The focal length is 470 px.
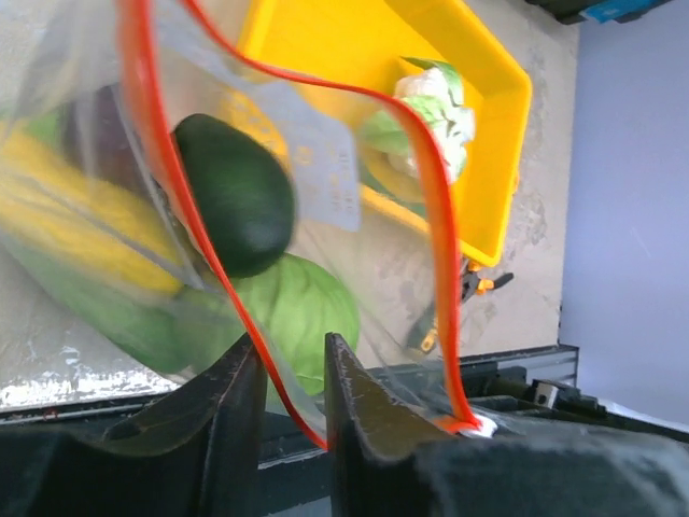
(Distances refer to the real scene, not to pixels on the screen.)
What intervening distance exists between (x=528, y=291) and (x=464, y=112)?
37.5 cm

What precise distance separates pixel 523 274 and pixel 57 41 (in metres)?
0.656

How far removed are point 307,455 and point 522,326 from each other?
43.0 centimetres

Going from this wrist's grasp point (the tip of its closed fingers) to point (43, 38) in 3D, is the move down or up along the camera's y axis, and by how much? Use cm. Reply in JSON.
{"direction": "up", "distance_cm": 17.0}

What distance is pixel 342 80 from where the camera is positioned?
46.2 cm

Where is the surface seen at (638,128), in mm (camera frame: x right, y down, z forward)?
(491, -217, 799)

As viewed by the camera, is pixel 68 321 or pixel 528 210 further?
pixel 528 210

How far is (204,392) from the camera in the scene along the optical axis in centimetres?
9.2

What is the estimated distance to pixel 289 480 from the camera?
0.432m

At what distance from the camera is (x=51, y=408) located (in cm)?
30.4

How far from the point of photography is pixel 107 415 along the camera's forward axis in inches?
12.93

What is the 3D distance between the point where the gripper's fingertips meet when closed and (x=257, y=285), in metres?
0.082

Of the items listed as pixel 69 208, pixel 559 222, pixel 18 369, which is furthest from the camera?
pixel 559 222

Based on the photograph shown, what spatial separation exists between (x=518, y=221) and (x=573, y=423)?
50.9cm

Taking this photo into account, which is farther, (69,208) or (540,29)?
(540,29)

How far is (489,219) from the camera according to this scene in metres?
0.568

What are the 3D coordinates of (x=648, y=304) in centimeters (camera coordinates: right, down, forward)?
(49.0, 7.4, 77.2)

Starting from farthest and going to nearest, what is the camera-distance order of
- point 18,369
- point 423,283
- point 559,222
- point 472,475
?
1. point 559,222
2. point 423,283
3. point 18,369
4. point 472,475

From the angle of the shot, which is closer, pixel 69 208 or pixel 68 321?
pixel 69 208

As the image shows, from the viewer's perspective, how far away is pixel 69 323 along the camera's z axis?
31.0cm

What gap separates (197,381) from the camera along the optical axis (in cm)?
9.5

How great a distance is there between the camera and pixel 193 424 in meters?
0.075

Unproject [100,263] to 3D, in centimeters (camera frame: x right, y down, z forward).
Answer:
(-11.9, 0.2, 21.9)

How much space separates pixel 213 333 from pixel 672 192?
0.797 m

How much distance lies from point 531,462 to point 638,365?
0.889 m

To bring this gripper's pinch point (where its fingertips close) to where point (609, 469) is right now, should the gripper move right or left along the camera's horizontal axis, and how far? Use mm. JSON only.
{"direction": "right", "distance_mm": 33}

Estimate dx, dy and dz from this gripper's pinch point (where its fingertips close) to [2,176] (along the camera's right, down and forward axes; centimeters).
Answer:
(-15.2, -6.5, 6.9)
